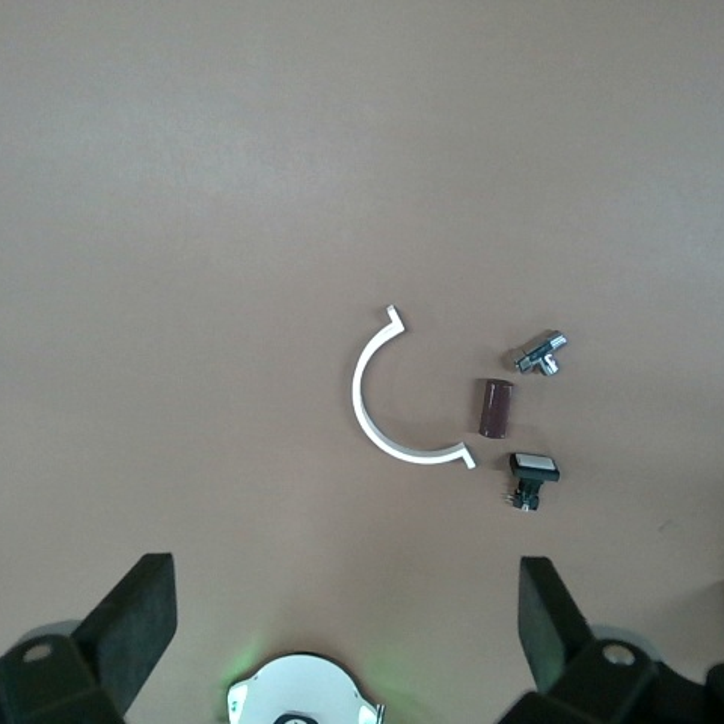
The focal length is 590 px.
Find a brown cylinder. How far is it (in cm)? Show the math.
Location: (496, 398)
Endpoints: (491, 438), (500, 380)
Size in the image = √((500 − 491)² + (438 − 380)²) = 59 px
Actual size ≈ 6.5 cm
Distance from the camera = focal length × actual size / size in the image = 590 × 6.5 / 59 = 65.0 cm
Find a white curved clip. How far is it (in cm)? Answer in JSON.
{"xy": [450, 453], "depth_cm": 64.7}
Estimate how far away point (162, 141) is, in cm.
60.6
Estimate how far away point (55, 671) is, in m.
0.102
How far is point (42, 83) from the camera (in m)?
0.596
